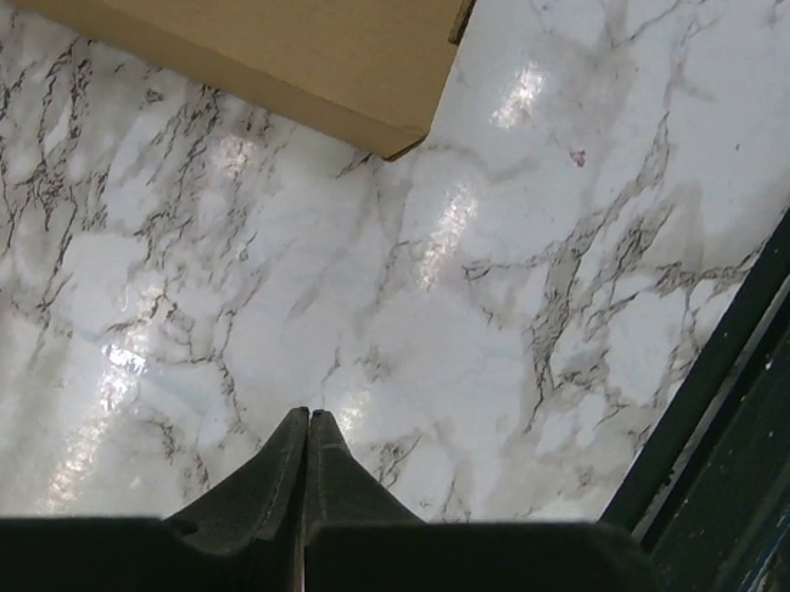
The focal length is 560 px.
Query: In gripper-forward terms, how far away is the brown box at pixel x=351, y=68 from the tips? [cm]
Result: 10.3 cm forward.
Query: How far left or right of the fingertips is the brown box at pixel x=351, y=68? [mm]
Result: It comes to 12 mm to the right.
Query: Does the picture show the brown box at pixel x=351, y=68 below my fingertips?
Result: No.
